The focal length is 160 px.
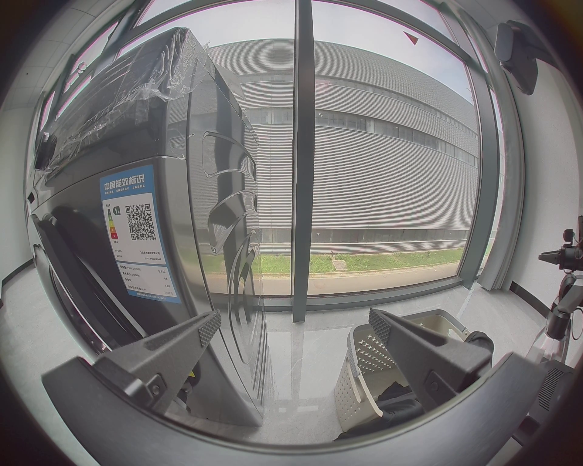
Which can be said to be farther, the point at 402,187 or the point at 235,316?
the point at 402,187

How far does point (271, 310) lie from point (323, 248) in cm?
46.5

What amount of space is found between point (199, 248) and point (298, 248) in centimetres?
53.8

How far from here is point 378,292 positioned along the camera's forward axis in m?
0.933

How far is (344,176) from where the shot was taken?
2.361 feet

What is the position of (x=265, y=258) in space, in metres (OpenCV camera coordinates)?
(-0.133, 0.138, 0.827)

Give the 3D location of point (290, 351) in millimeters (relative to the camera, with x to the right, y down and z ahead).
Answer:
(-4, 538, 611)

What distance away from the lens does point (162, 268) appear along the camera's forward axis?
99 millimetres

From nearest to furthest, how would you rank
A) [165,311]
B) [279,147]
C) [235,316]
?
[165,311] < [235,316] < [279,147]

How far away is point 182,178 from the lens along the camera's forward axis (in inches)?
3.96

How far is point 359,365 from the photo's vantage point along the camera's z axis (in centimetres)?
42.2

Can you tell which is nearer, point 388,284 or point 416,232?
point 416,232

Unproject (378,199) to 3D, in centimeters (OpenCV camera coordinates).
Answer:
(46.2, -17.7, 75.9)

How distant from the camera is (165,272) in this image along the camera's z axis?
10.1cm

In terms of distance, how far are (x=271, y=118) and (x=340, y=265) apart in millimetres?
845

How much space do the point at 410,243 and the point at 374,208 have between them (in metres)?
0.380

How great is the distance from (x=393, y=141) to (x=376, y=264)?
0.708 m

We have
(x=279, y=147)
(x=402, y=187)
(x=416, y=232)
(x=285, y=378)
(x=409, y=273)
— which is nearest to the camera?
(x=285, y=378)

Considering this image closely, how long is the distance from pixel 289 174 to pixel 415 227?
824 mm

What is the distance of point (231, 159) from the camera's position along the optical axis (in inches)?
8.34

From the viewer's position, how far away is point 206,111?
11.8cm

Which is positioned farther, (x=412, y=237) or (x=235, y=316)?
(x=412, y=237)

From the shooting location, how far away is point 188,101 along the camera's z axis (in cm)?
8.6
